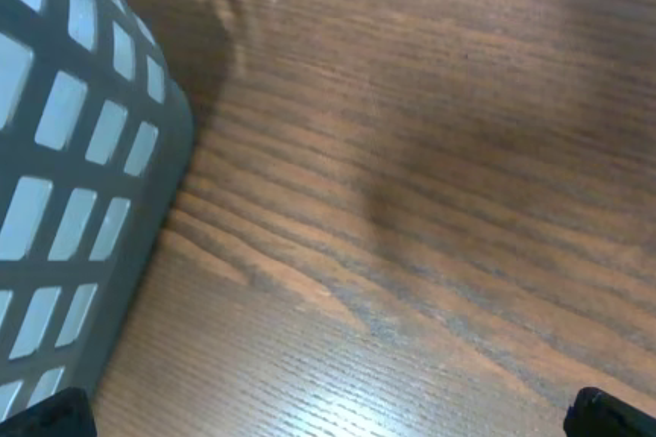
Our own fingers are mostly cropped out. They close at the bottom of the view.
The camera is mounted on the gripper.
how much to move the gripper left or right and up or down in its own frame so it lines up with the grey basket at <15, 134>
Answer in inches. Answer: It's 3.1 in left and 1.7 in up.
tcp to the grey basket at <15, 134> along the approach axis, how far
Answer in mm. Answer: 53 mm ahead.
